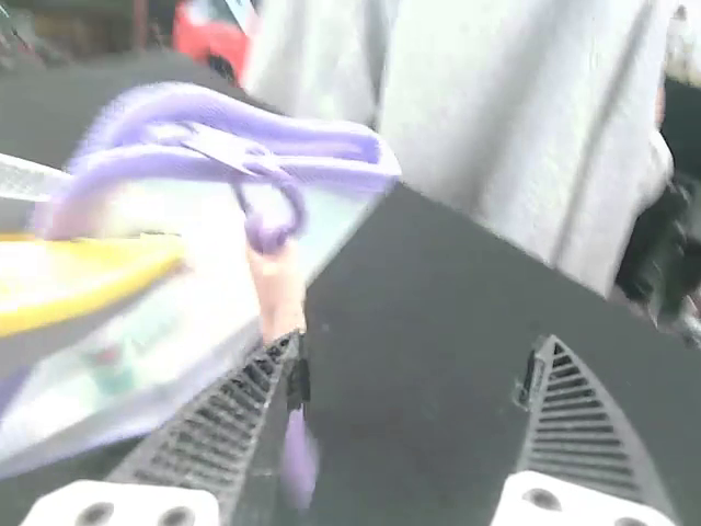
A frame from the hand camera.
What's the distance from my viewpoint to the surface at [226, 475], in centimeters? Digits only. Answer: 8.4
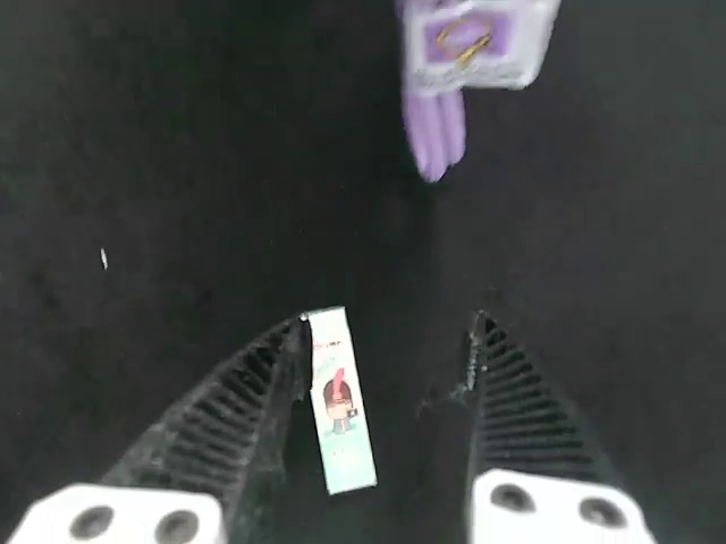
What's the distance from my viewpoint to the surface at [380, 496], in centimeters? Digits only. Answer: 18.9
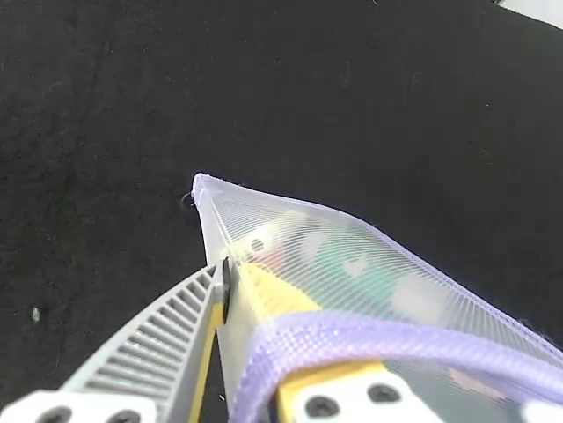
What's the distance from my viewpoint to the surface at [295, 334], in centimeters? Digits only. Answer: 9.2
